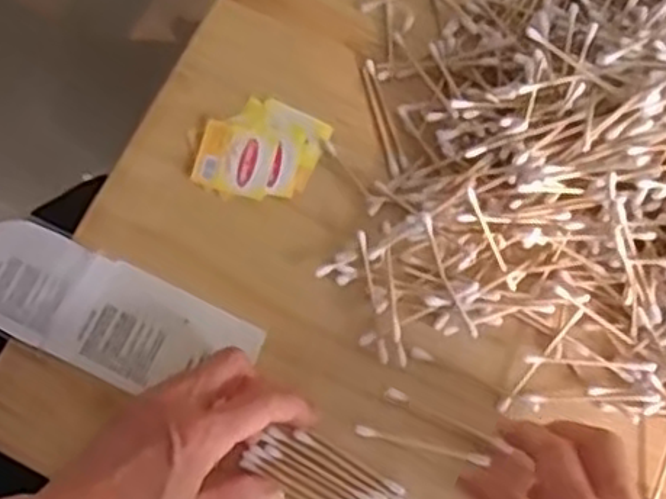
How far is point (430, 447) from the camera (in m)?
0.466
